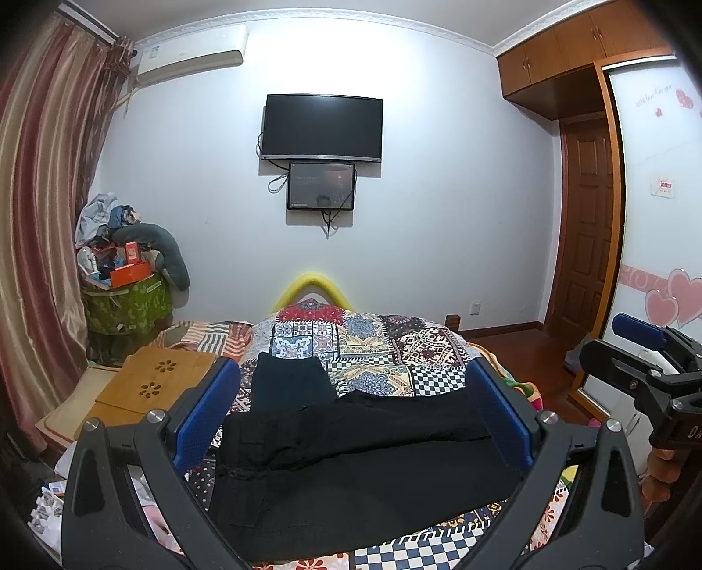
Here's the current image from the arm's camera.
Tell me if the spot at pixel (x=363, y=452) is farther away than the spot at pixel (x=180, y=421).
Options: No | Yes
Yes

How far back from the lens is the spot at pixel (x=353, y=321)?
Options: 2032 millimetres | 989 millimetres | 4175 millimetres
989 millimetres

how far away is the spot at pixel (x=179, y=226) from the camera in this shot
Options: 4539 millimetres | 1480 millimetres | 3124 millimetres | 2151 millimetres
1480 millimetres

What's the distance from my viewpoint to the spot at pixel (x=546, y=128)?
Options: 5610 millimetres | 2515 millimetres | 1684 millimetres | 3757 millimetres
1684 millimetres

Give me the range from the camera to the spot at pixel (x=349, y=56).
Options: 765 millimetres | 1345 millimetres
1345 millimetres

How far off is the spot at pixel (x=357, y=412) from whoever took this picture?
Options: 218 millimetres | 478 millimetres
478 millimetres

